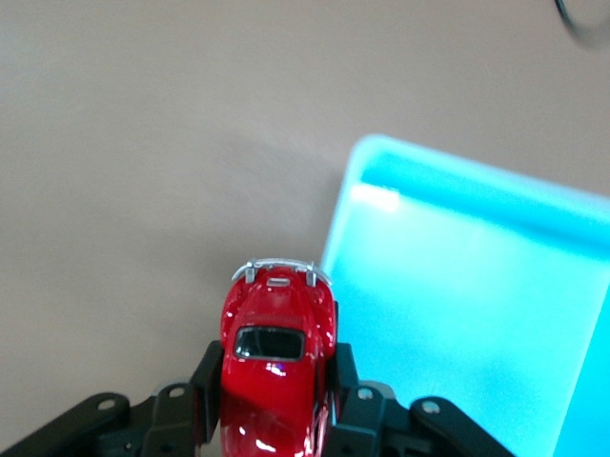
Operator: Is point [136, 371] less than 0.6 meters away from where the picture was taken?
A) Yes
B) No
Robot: A
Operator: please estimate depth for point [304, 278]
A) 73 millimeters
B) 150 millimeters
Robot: B
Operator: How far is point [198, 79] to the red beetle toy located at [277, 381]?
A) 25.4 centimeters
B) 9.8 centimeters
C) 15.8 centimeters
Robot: A
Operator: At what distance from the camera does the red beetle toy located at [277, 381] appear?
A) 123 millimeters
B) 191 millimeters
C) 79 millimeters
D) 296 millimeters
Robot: A
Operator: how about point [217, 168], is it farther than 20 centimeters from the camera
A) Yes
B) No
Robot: A
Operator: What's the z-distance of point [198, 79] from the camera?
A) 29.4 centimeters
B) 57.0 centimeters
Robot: A
